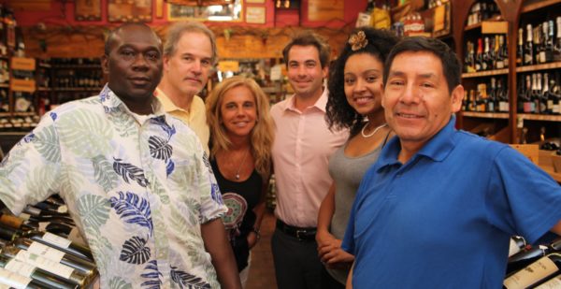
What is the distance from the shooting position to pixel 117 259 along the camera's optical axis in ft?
4.94

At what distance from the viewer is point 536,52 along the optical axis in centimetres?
452

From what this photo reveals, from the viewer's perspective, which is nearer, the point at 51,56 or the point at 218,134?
the point at 218,134

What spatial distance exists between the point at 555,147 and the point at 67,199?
3.84 metres

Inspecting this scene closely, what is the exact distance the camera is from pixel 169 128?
1.70 m

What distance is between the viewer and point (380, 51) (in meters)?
2.10

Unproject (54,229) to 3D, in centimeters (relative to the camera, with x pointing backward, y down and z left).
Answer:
(-197, 32, 85)

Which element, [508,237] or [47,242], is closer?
[508,237]

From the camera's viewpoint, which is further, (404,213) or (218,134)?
(218,134)

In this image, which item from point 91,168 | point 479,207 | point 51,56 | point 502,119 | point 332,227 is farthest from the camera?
point 51,56

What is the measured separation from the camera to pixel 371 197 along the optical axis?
1515mm

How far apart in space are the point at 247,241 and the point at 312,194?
0.42 metres

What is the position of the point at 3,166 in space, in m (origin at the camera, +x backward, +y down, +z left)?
(-1.41, 0.06, 0.75)

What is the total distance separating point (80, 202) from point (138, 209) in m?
0.16

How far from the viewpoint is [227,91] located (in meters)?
2.64

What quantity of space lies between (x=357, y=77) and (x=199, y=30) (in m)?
0.83

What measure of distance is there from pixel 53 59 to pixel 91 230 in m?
8.58

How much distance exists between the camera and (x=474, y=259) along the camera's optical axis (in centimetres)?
125

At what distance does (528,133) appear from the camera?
4.71 meters

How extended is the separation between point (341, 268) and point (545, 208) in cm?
109

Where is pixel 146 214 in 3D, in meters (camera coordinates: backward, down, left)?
(-1.53, 0.21, 0.39)

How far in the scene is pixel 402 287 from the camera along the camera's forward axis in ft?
4.36

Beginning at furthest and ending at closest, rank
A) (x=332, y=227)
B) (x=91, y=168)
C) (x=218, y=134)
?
(x=218, y=134) → (x=332, y=227) → (x=91, y=168)
